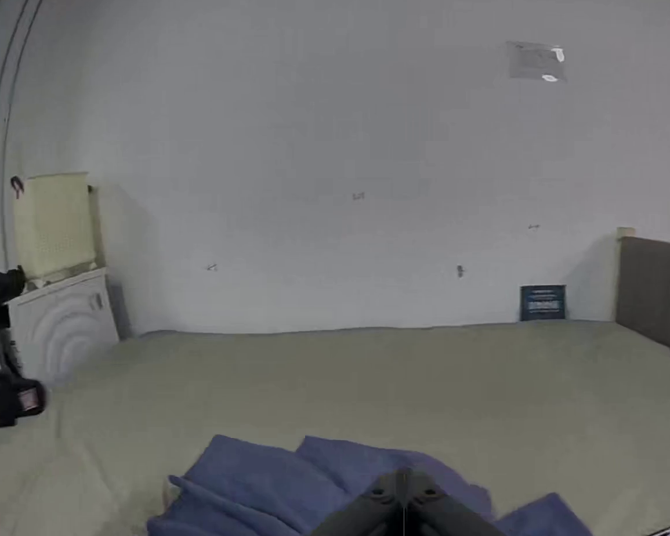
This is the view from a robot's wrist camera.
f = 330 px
Roughly how far is the spot at pixel column 452, row 250 from the spot at pixel column 609, row 245 in the actual scene? 61.0 cm
Give me the depth of the spot at pixel column 609, row 245. 91.8 cm
Which is at a greater distance from the camera, the spot at pixel column 368, row 47 or the spot at pixel column 206, row 147? the spot at pixel column 206, row 147
distance camera the spot at pixel column 452, row 250 108.6 cm
